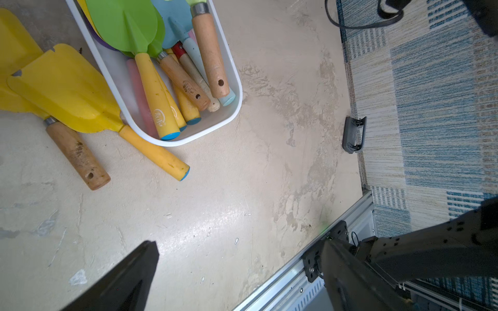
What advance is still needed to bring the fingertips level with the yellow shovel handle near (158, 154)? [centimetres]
14.8 centimetres or so.
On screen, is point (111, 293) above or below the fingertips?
Point (111, 293) appears below the fingertips in the camera image.
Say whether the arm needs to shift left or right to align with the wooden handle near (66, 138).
I'm going with left.
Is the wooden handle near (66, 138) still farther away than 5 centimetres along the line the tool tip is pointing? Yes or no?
Yes.
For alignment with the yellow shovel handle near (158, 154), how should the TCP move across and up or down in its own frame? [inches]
The gripper should go 4.4 inches left and 1.0 inches down.
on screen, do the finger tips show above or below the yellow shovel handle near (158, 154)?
In the camera image, the finger tips are below the yellow shovel handle near (158, 154).
